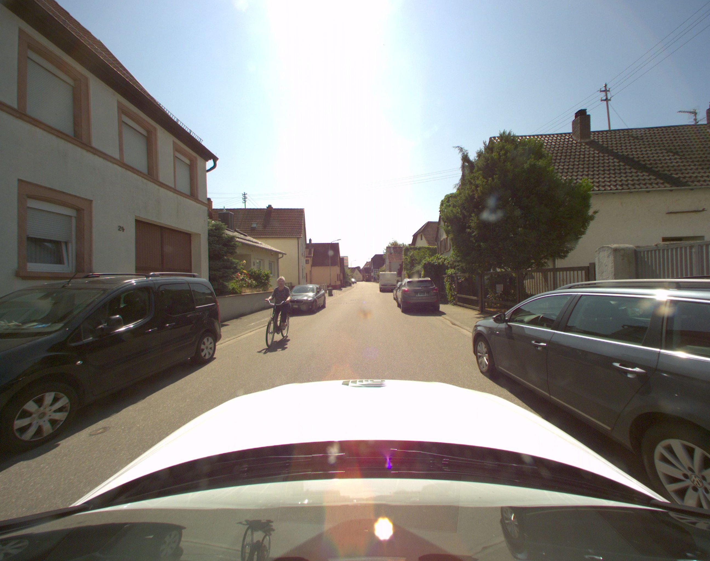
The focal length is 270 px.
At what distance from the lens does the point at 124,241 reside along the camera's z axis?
264 inches

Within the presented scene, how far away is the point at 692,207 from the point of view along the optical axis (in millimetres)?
10061

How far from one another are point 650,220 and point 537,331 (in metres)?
11.9

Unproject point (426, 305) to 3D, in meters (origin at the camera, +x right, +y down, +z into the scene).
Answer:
(3.15, 1.25, 12.49)

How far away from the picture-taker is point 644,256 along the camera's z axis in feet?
16.7

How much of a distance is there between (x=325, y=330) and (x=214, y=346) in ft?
11.4

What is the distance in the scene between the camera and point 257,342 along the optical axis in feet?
23.8

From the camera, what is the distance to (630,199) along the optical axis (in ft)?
33.6

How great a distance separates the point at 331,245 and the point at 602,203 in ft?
148

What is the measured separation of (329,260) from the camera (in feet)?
141

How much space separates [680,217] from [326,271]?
143ft

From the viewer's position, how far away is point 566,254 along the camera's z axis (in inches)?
386

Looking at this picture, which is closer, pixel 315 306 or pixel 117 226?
pixel 117 226

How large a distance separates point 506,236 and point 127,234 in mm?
11026

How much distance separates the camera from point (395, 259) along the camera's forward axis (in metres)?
66.0

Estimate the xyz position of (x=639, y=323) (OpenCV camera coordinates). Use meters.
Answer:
(2.19, 0.35, 2.07)

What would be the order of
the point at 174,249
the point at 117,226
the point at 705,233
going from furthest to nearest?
the point at 705,233 > the point at 174,249 > the point at 117,226

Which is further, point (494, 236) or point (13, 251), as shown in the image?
point (494, 236)

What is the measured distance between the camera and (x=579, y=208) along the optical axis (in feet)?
28.9

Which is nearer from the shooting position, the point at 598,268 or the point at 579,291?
the point at 579,291

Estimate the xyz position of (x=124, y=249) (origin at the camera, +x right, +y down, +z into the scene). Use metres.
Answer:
(-5.94, -0.73, 6.71)

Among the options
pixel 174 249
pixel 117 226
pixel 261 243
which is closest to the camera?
pixel 117 226

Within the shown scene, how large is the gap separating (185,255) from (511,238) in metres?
11.3
